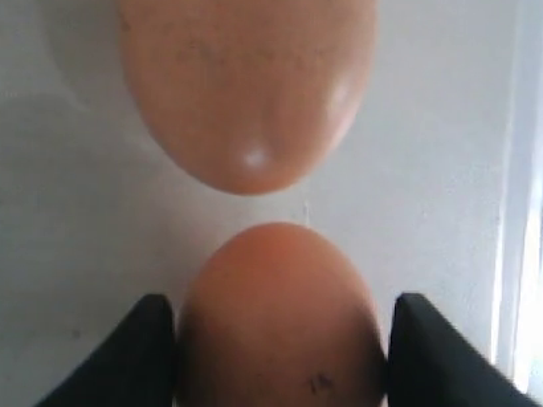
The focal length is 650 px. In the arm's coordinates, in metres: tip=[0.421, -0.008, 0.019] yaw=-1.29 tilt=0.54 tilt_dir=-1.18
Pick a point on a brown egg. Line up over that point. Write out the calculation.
Brown egg: pixel (277, 374)
Spot straight below the gripper: (282, 341)
Gap right in the picture ≈ -0.010 m
Gap up in the picture ≈ 0.006 m, ignoring height (the point only appears below the landing spot because of the viewpoint)
Picture right, in the arm's axes = (cos(yaw), sin(yaw)) = (cos(-1.29), sin(-1.29)) = (0.277, -0.961)
Picture up, in the arm's axes = (-sin(yaw), cos(yaw)) = (0.961, 0.277)
Move = gap right * picture right + gap up * picture up = -0.010 * (0.277, -0.961) + 0.006 * (0.961, 0.277) = (0.003, 0.011) m
New position = tip + move = (0.421, -0.008) + (0.003, 0.011) = (0.424, 0.003) m
Length of the move = sqrt(0.003^2 + 0.011^2) = 0.011 m
Lined up already (within 0.02 m)? 0.011 < 0.02, so yes
